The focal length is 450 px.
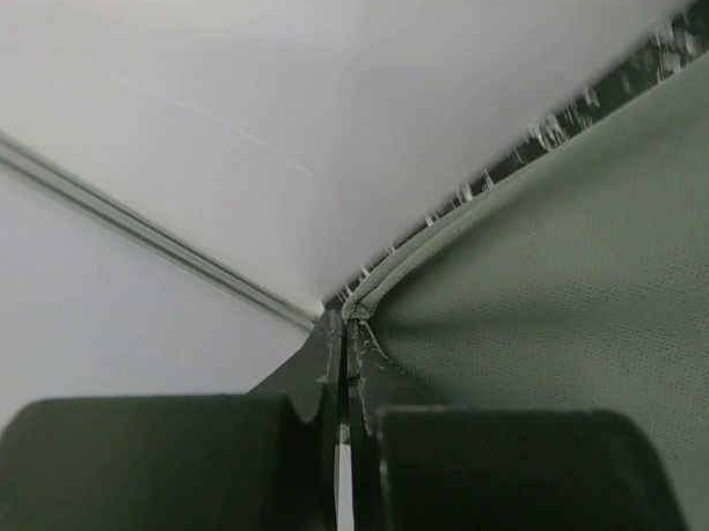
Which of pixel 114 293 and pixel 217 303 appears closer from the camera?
pixel 114 293

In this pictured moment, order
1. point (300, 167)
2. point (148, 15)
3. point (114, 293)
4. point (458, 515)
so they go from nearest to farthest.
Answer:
1. point (458, 515)
2. point (148, 15)
3. point (114, 293)
4. point (300, 167)

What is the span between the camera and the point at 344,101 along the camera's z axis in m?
0.65

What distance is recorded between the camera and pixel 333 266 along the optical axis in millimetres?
849

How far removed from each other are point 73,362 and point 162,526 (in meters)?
0.52

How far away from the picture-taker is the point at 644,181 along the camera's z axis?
0.558ft

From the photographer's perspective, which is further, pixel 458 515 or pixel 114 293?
pixel 114 293

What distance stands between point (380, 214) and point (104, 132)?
43.8 centimetres

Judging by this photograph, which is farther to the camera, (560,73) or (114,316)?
(560,73)

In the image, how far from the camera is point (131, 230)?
646 millimetres

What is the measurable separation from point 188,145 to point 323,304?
1.346 feet

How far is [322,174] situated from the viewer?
71.5cm

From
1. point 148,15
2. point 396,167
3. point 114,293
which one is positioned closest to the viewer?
point 148,15

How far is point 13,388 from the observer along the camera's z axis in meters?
0.40

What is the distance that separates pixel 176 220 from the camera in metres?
0.69

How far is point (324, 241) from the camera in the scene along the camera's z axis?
0.80m

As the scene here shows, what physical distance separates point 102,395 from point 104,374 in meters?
0.03

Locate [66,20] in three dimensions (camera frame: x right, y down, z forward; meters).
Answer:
(-0.319, -0.272, 0.496)

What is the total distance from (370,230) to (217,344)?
331mm

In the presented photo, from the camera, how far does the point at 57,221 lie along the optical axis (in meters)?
0.56

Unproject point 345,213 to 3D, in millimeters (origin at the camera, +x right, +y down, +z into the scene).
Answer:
(-15, -89, 777)

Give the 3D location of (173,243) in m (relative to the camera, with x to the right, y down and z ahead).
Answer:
(-0.279, -0.034, 0.693)

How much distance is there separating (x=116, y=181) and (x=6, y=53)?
181 millimetres
